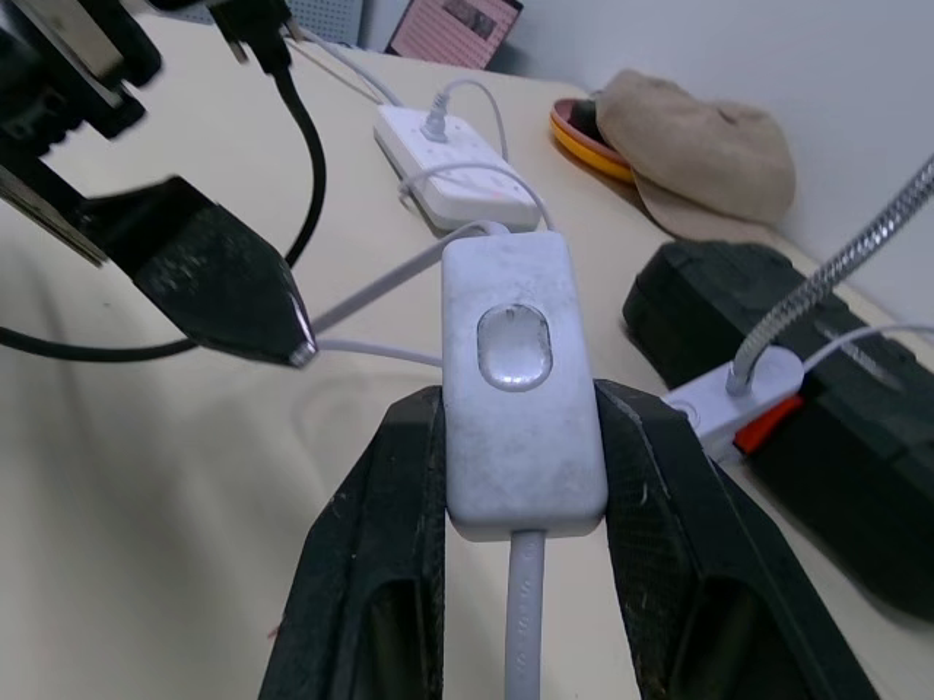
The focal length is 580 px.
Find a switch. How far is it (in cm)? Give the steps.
Position in the image: (523, 387)
Opposite edges: (477, 348), (550, 348)
Size in the image = 550 - 477 = 73 px
Physical size ≈ 1.2 cm
Depth = focal length * physical size / size in the image = 580 * 1.2 / 73 = 9.5 cm
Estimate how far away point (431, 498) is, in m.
0.07
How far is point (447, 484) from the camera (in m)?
0.09
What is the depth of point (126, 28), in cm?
12.5
